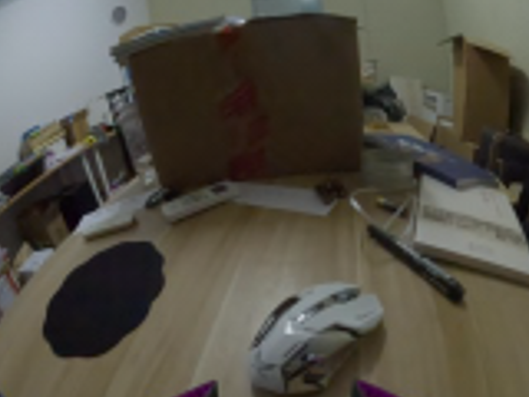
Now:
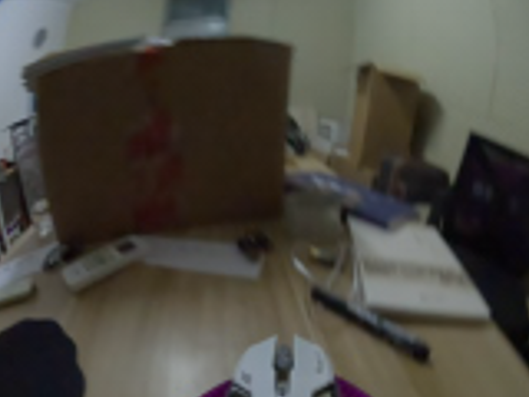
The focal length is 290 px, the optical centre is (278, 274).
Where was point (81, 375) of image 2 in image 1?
[162, 279]
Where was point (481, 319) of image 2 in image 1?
[527, 278]
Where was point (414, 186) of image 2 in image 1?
[509, 163]
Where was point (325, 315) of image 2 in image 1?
[376, 250]
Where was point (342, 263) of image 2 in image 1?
[403, 209]
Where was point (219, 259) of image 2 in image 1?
[297, 201]
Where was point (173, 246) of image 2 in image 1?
[260, 190]
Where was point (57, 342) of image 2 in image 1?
[149, 256]
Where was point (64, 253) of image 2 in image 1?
[165, 194]
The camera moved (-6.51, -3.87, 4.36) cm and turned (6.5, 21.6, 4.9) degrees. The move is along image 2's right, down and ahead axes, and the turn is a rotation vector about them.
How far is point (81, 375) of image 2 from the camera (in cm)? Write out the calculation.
Match in image 1: (162, 279)
Lens distortion: too large to triangulate
Depth by eye ≈ 21.1 cm
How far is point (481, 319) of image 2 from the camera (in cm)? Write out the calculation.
Match in image 1: (527, 278)
Lens distortion: too large to triangulate
Depth by eye ≈ 29.4 cm
